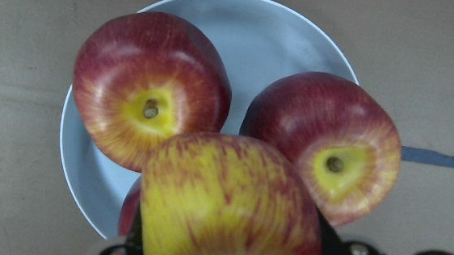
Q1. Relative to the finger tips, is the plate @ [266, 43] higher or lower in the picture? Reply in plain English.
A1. In the picture, the plate @ [266, 43] appears higher than the finger tips.

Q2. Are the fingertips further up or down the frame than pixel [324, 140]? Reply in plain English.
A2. In the frame, the fingertips appear further down.

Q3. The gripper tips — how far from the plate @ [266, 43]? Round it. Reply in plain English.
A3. It measures 4 inches.

